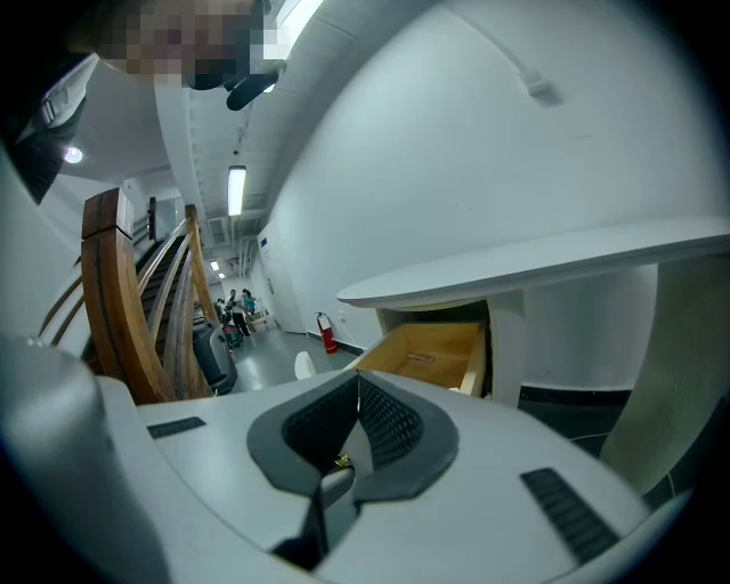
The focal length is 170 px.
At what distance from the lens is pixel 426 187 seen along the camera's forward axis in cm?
74.2

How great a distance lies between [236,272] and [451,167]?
5678mm

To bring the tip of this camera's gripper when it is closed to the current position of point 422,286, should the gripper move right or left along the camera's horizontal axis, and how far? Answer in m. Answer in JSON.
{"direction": "right", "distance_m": 0.079}

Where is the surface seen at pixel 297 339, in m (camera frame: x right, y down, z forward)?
(-1.144, 0.850, 2.669)

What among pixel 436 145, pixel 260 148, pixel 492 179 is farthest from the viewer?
pixel 260 148

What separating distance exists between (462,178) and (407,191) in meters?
0.290

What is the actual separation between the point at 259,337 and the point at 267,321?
0.938 metres

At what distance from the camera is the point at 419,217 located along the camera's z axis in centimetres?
82.0

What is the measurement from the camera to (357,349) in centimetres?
163.3

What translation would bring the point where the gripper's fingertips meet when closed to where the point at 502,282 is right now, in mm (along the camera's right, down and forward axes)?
(153, -59, 50)

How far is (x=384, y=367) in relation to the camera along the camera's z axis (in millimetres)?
387

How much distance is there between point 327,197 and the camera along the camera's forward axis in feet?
4.322

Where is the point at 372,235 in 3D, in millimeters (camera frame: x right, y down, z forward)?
(38, -339, 1085)

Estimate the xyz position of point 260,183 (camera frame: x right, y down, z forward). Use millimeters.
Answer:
(-1657, -1644, 2205)

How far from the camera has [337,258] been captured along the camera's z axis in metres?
1.440

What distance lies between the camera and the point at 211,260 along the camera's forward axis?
3.812m

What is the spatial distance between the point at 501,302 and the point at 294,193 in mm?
2144

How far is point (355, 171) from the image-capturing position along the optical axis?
1.034 m

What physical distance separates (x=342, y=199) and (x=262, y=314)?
4.247m

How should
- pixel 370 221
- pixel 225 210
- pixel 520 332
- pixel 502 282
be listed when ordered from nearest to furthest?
pixel 502 282 → pixel 520 332 → pixel 370 221 → pixel 225 210

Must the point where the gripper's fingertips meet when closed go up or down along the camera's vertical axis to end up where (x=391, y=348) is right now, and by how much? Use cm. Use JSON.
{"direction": "down", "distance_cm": 9.6}

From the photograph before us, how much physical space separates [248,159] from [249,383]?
266.7 cm

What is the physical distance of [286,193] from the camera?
1907 mm

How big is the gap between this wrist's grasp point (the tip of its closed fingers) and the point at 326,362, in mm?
1809

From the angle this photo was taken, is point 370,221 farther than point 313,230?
No

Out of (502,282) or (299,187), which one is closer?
(502,282)

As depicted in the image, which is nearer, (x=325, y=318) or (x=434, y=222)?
(x=434, y=222)
